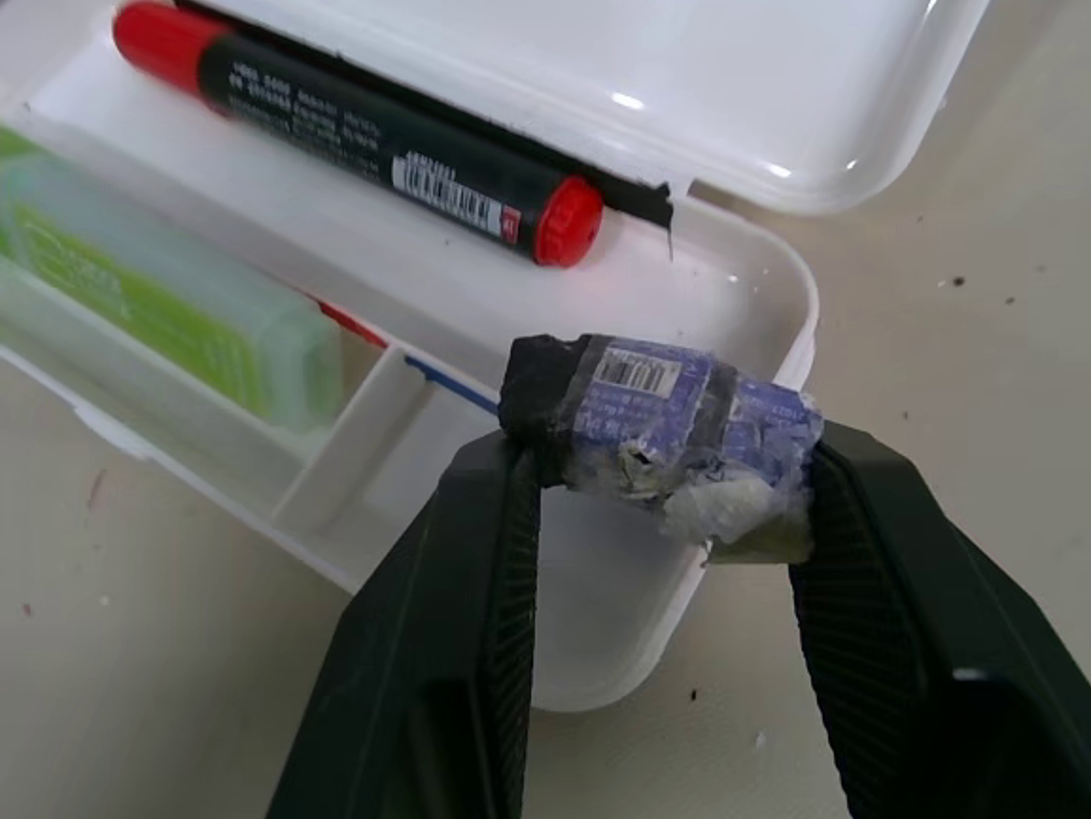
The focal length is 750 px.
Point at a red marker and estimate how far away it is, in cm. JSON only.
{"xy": [539, 209], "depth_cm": 13.5}
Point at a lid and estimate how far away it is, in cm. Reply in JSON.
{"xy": [762, 103], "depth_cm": 14.7}
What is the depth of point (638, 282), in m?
0.147
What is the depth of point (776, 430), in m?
0.083
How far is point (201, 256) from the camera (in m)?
0.134
